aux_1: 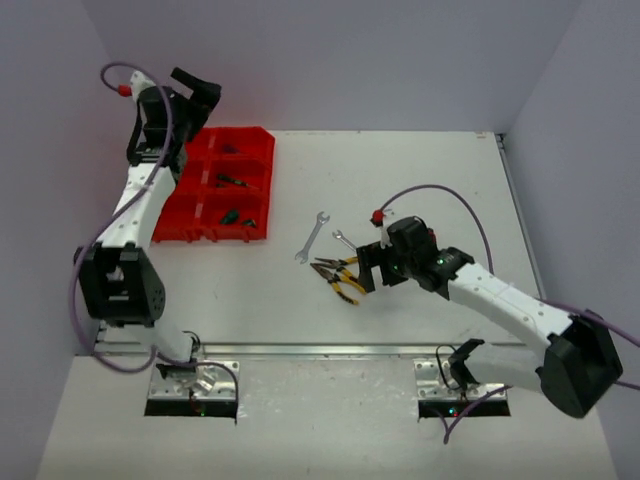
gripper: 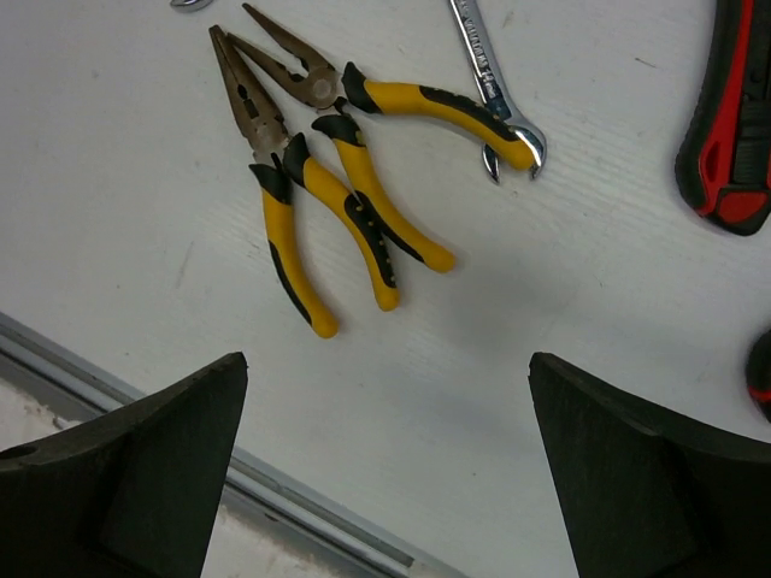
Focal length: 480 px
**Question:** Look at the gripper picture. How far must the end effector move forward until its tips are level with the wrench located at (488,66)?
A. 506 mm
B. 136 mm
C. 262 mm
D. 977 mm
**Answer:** B

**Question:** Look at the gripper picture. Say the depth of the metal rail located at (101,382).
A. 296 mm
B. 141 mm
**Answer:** A

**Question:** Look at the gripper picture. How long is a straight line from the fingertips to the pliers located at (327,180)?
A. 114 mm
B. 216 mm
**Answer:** A

